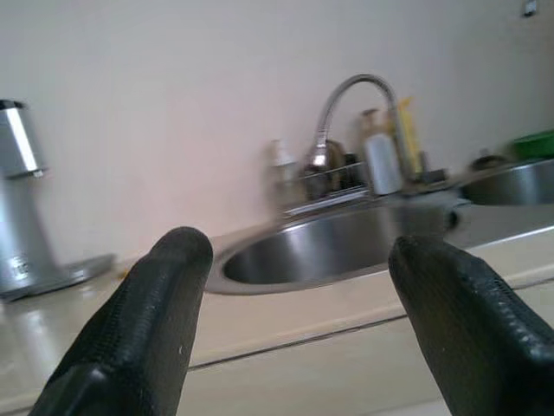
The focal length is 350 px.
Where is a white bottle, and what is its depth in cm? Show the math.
Pixel: (379, 151)
Opposite edges: (369, 110), (390, 193)
Apparent size = √((390 - 369)² + (193 - 110)²) = 86 px
True size ≈ 18.8 cm
Depth = focal length · true size / apparent size = 350 · 18.8 / 86 = 76.5 cm
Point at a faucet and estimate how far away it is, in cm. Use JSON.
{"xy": [318, 162], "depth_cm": 57.2}
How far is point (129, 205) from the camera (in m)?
0.850
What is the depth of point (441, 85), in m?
0.819
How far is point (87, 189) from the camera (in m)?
0.849
